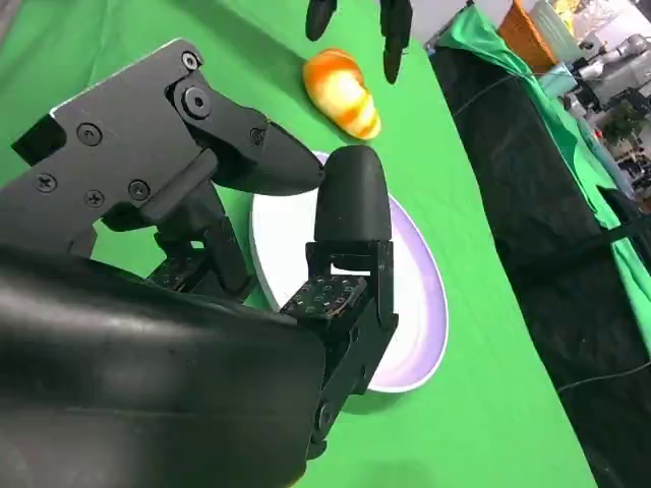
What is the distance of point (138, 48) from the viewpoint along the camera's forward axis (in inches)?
10.79

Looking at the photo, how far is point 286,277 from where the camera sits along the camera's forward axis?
260 mm

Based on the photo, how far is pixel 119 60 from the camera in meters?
0.26

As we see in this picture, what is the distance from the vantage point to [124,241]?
211mm

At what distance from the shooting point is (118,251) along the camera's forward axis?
20.7 centimetres

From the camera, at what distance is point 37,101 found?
8.36 inches

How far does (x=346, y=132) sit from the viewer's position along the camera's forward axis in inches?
16.35

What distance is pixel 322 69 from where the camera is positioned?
0.38 metres
